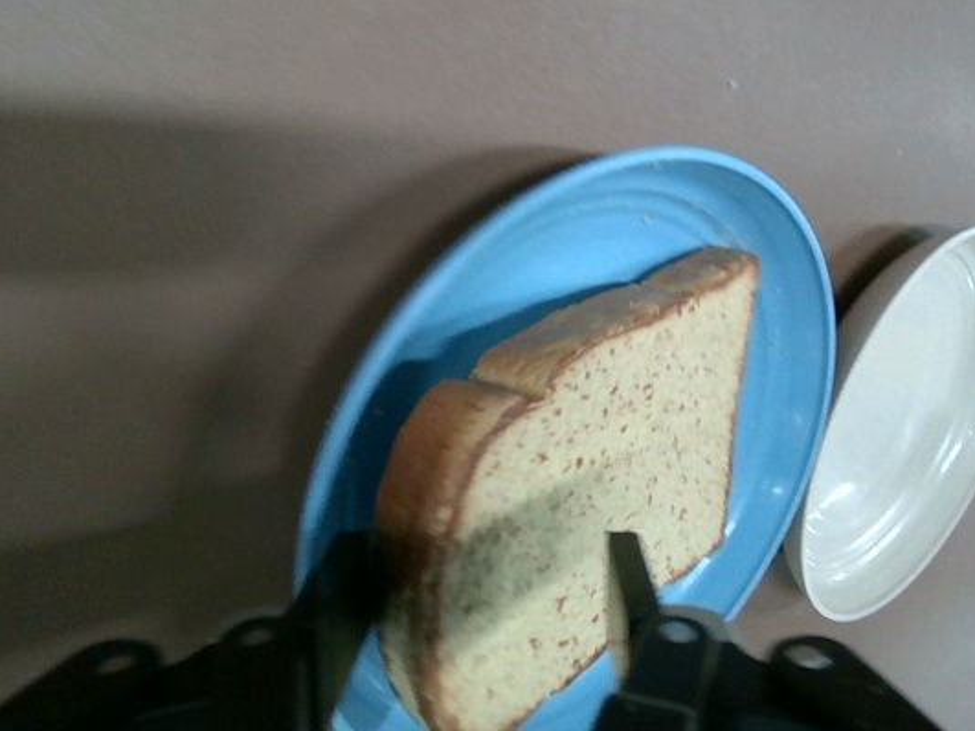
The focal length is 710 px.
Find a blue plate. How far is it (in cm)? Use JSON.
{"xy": [623, 215], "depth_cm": 19.3}
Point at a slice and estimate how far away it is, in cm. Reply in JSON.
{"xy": [590, 427], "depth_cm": 16.9}
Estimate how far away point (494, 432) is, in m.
0.15
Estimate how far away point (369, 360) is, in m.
0.15
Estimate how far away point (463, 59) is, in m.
0.17
